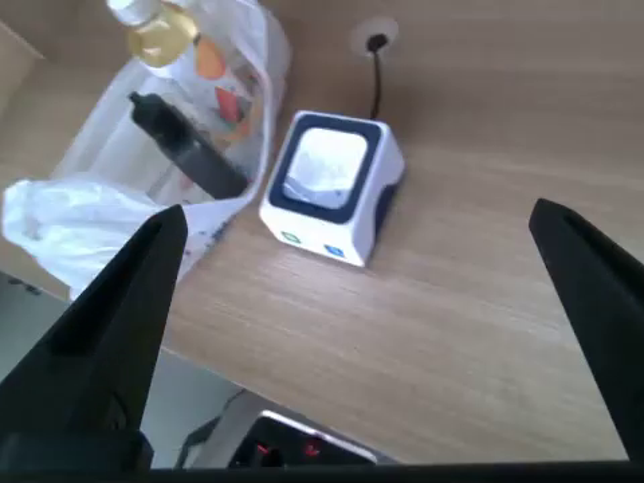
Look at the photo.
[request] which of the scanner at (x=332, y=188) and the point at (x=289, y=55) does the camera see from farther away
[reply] The point at (x=289, y=55).
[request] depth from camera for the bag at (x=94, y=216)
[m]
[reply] 0.382 metres.
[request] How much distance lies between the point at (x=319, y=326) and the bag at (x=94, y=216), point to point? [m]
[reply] 0.219 metres.
